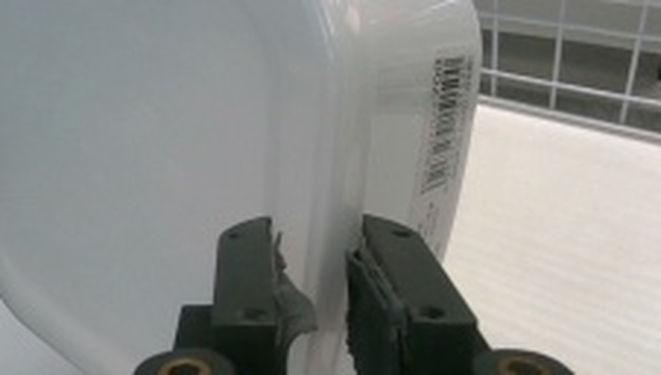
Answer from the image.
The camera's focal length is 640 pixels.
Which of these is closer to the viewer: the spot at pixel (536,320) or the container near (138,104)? the container near (138,104)
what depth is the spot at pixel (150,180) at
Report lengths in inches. around 6.2 in
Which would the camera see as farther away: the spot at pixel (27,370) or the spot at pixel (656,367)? the spot at pixel (27,370)
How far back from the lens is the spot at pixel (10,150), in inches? around 7.0 in
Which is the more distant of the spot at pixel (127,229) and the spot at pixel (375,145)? the spot at pixel (127,229)
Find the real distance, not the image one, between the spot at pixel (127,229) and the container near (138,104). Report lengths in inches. around 1.4 in
